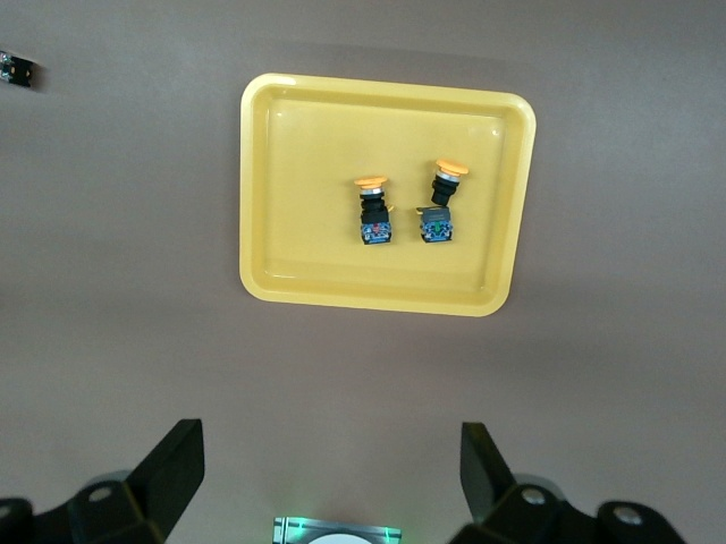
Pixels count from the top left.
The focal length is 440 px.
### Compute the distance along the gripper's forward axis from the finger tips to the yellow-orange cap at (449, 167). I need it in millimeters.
About 354 mm.

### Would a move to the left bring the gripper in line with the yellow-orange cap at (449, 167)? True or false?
False.

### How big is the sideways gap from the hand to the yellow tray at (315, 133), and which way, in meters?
Left by 0.045 m.

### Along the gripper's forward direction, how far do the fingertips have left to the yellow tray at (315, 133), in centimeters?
About 38.2 cm.

